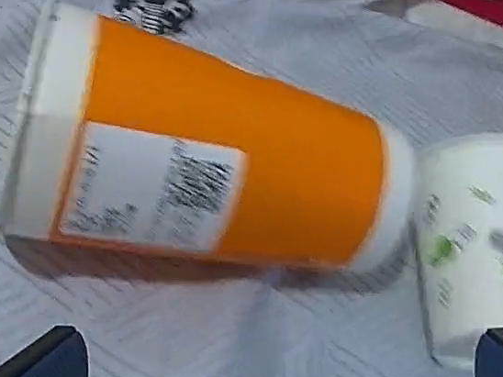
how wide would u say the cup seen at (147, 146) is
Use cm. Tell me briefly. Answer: 6.2 cm, roughly.
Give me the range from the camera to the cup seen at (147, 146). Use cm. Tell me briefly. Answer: It's about 19.2 cm away.
